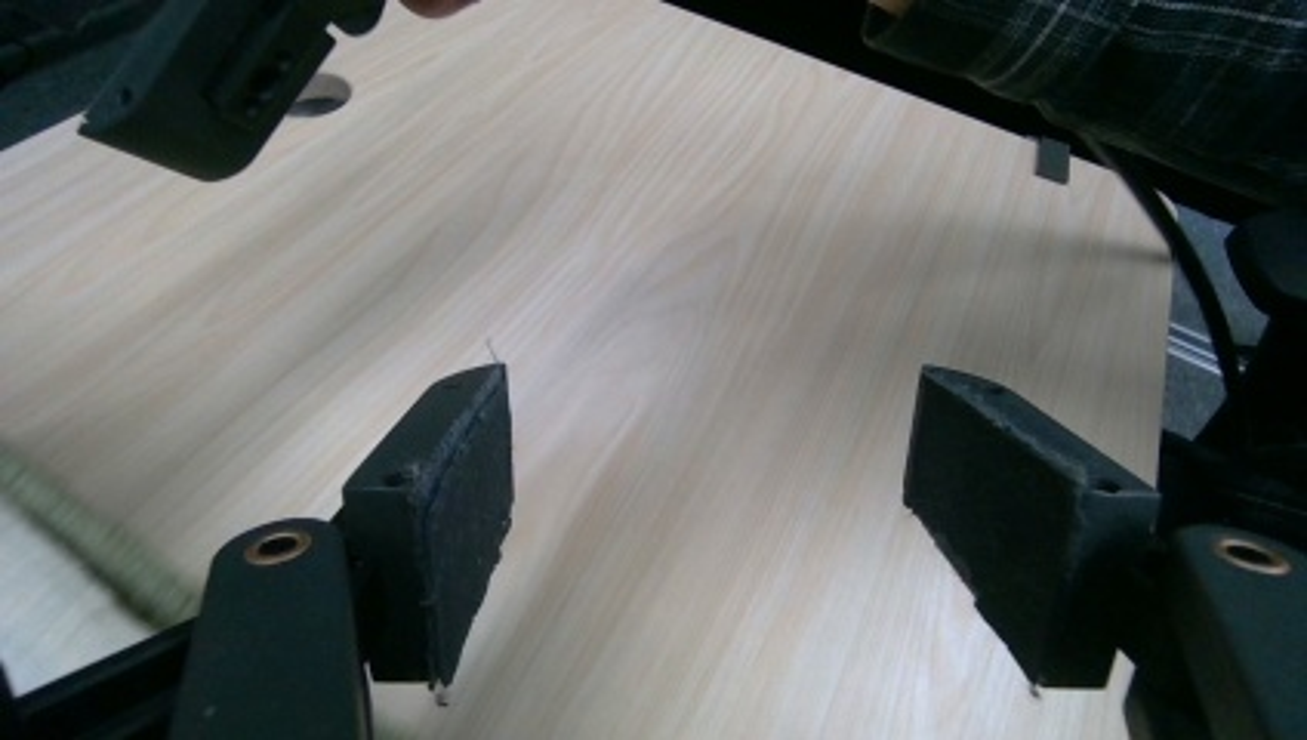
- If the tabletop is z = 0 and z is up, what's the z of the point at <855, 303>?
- approx. 0.0 centimeters
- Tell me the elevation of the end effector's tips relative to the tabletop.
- approx. 16.5 centimeters
